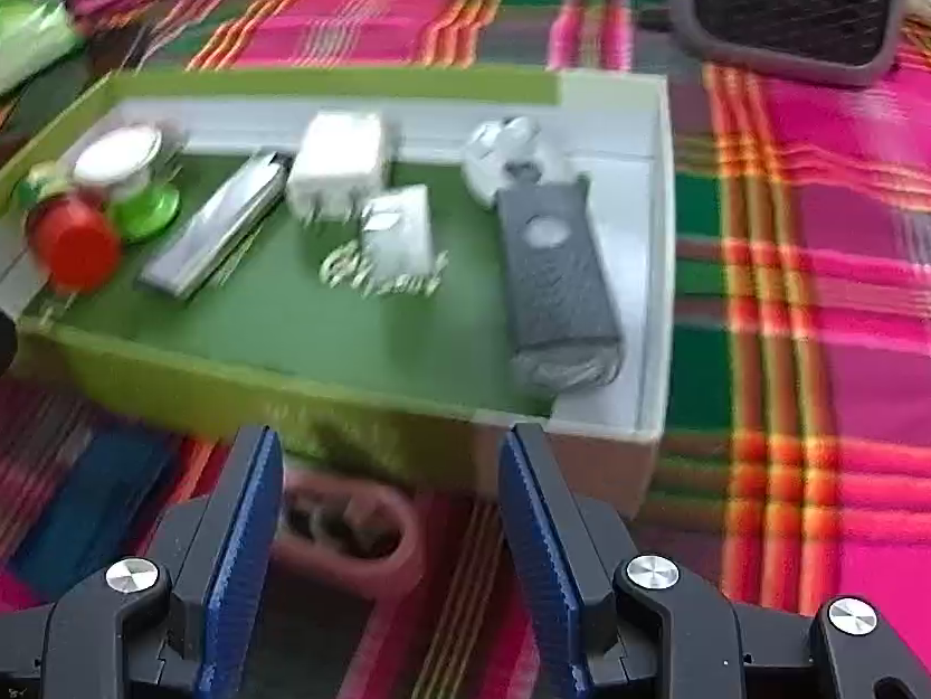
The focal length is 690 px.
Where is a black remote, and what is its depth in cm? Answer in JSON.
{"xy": [559, 299], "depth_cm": 16.6}
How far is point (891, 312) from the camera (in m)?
0.170
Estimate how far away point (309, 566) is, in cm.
13.9
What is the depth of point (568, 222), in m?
0.187
